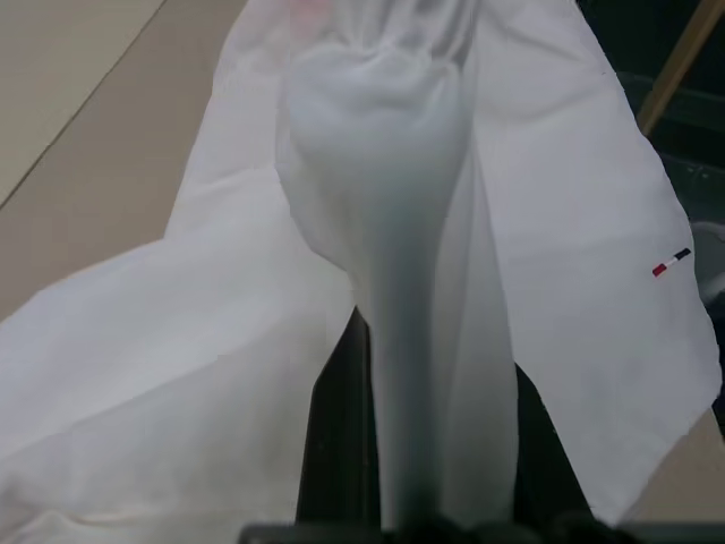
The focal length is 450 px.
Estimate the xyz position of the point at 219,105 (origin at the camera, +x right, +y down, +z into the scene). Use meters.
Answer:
(-0.090, -0.106, 0.287)

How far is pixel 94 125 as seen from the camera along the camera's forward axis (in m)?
0.334

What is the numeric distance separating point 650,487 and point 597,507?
24mm

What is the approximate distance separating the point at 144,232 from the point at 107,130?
0.392ft

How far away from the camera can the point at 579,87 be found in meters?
0.259

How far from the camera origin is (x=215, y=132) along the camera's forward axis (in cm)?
27.6

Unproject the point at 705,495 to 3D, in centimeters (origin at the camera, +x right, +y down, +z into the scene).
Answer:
(13.4, 8.7, 17.0)

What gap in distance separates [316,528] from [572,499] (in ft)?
0.113

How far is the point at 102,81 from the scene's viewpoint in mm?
371

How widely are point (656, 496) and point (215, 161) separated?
0.265m

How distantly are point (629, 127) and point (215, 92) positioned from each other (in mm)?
261

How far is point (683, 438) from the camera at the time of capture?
0.592 ft

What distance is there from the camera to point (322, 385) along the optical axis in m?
0.073

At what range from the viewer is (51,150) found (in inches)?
12.58

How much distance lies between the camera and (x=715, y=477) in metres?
0.173

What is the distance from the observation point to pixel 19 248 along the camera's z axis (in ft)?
0.854

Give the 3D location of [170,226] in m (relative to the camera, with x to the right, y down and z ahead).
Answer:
(-0.105, -0.025, 0.249)
